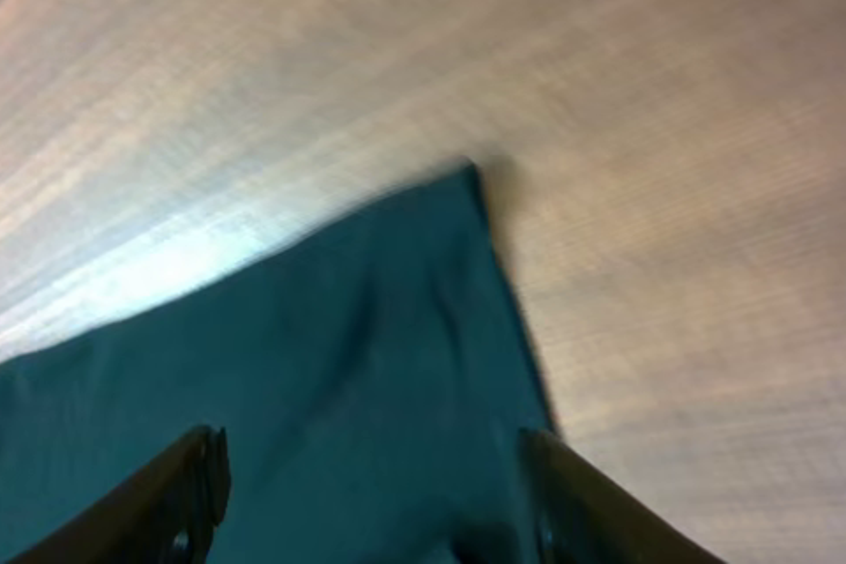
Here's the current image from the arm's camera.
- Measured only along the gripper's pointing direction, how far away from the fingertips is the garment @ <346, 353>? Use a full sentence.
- The approach depth from the fingertips to the garment @ <346, 353> is about 12.9 centimetres.
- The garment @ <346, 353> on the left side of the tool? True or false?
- True.
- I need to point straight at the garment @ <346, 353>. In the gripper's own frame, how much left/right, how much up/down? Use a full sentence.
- In the gripper's frame, pointing the fingers straight at the garment @ <346, 353> calls for a shift of 1.1 centimetres left and 7.1 centimetres down.
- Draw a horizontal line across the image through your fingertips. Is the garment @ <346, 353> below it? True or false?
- False.
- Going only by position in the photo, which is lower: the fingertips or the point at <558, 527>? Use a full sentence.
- In the photo, the point at <558, 527> appears lower than the fingertips.
